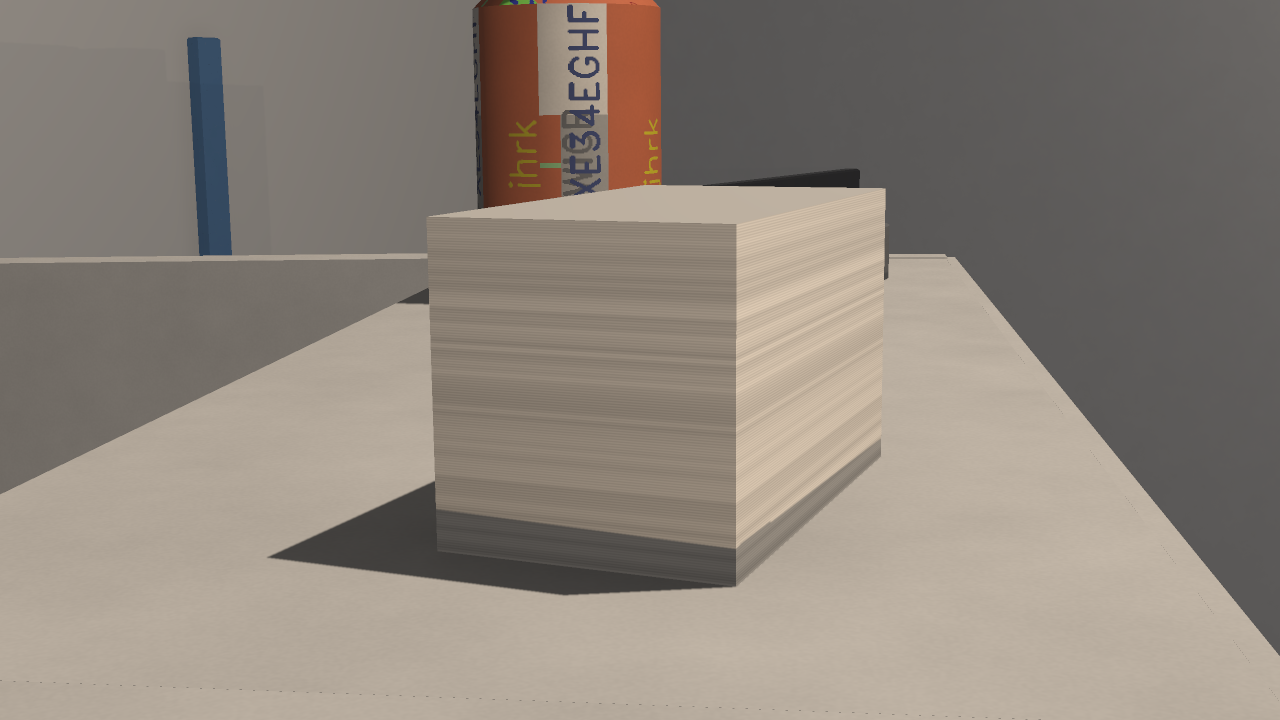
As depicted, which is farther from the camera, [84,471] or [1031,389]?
[1031,389]

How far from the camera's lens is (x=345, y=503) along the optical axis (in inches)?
9.90

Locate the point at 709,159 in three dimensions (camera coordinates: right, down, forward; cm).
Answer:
(17.1, -49.2, 375.7)

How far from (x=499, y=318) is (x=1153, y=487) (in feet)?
10.767

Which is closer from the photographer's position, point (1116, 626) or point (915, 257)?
point (1116, 626)

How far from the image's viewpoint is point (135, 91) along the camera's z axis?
279.2 cm

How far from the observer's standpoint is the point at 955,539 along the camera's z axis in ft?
0.747

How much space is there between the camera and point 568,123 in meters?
0.475

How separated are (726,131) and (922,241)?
56.9 centimetres

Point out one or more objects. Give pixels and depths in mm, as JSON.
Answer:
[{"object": "block", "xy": [653, 373], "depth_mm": 206}]

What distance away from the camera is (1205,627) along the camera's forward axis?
18.9 centimetres

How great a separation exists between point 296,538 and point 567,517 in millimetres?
45

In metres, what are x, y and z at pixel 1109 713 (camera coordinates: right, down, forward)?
(0.050, 0.038, 0.163)

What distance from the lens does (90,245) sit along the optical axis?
8.983ft

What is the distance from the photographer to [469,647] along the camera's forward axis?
0.606 feet

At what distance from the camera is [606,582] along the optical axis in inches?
8.23

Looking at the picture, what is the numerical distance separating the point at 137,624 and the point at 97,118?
8.958ft

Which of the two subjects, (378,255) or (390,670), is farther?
(378,255)
